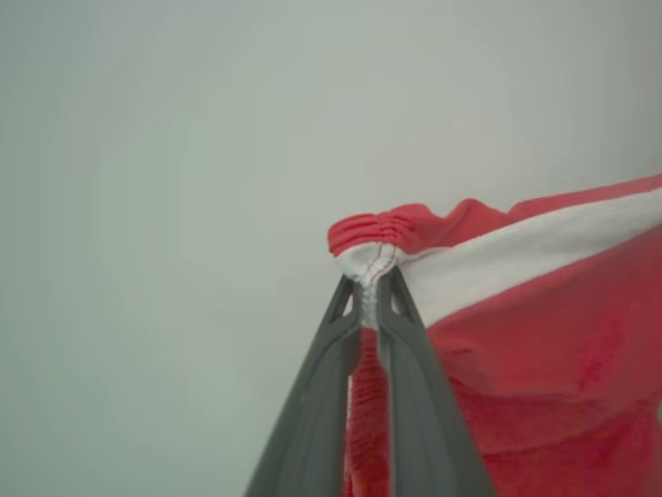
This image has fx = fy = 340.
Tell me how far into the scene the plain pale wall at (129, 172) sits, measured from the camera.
342 millimeters.

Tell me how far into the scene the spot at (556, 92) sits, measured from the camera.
417 millimeters.

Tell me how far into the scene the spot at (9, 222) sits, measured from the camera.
331 millimeters.

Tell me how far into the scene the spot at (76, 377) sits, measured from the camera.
373 millimeters.

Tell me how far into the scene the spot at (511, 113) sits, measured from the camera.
410 millimeters.

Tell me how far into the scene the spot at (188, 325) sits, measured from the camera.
386 millimeters.

